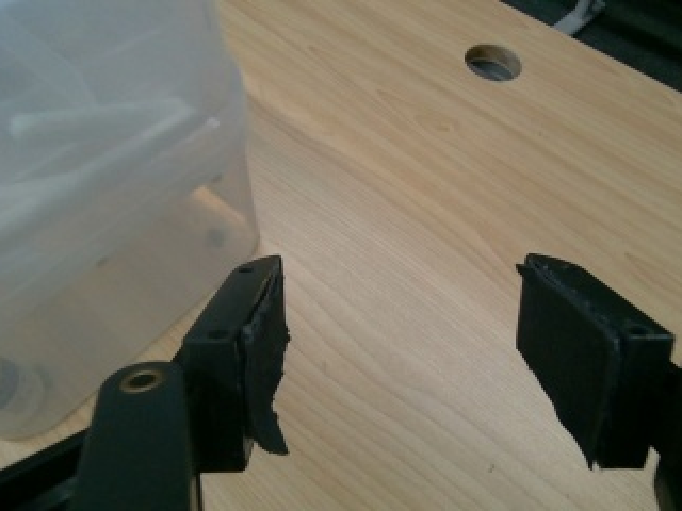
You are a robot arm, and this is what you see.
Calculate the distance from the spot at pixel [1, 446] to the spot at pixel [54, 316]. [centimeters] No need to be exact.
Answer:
Around 10cm.
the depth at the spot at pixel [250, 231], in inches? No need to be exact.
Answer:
Around 11in.
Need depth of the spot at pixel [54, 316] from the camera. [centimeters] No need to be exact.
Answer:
Around 18cm.
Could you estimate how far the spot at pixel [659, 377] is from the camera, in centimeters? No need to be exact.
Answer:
Around 7cm.
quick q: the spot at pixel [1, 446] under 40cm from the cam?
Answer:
Yep.
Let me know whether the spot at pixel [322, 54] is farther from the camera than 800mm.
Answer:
Nope.
